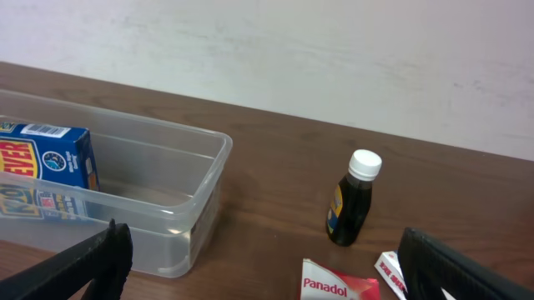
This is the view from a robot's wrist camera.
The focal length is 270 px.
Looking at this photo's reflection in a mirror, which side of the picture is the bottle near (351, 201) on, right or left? left
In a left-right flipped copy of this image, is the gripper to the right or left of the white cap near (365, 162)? right
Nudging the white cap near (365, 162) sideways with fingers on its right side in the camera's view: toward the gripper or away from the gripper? toward the gripper
